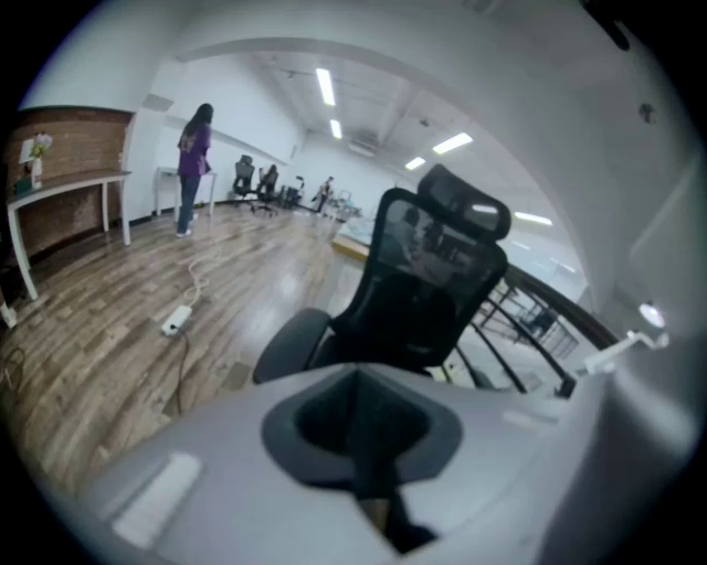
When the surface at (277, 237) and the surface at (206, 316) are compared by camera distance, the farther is the surface at (277, 237).
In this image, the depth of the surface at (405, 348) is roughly 0.58m.
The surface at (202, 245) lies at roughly 1.44m from the camera.
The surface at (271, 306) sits 1.20m from the camera.
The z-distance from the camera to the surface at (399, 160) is 4.67m.
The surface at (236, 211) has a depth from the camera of 2.89m.
